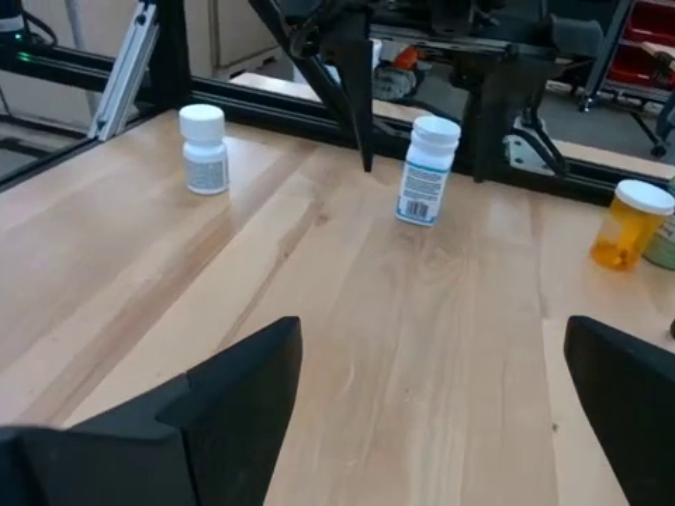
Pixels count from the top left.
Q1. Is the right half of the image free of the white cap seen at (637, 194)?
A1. No.

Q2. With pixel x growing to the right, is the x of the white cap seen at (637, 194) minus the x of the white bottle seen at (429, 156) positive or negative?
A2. Positive.

